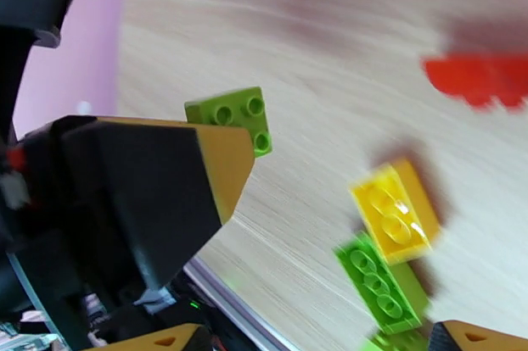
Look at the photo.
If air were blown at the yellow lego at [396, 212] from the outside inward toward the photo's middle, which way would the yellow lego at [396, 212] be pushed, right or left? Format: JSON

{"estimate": "left"}

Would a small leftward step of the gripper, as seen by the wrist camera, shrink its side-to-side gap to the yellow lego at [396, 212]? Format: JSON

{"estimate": "no"}

